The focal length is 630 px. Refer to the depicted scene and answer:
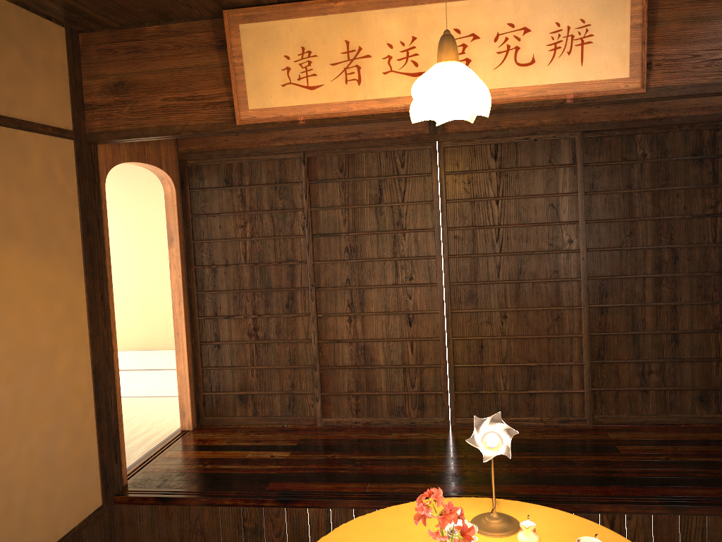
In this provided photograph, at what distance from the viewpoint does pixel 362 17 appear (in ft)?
10.1

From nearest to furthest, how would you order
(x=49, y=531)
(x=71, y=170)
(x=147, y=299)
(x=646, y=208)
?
(x=49, y=531), (x=71, y=170), (x=646, y=208), (x=147, y=299)

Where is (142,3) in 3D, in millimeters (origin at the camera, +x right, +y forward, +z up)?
(-1066, 3052, 1218)

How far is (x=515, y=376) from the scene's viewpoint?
434 centimetres

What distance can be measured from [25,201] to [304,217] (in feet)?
6.50

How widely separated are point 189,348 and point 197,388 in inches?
13.0

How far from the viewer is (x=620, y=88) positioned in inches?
118

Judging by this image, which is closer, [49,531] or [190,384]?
[49,531]

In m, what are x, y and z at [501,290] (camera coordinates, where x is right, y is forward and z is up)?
(0.97, 4.32, -0.26)

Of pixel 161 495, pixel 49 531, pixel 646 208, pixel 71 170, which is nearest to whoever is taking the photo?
pixel 49 531

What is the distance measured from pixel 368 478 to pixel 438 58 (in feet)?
8.26

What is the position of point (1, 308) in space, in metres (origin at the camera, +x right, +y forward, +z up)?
(-1.59, 2.77, -0.25)

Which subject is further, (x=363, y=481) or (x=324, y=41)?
(x=363, y=481)

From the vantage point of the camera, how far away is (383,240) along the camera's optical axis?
174 inches

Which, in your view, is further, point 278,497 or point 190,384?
point 190,384

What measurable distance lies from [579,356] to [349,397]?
1.63 meters

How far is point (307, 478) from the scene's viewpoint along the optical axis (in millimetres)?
3655

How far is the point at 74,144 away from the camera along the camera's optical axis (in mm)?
3349

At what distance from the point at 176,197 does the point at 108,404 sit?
1605 mm

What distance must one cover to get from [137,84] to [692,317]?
3777mm

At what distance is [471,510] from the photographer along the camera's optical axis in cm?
262

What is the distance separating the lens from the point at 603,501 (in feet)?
10.5

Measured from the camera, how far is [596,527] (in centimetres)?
243
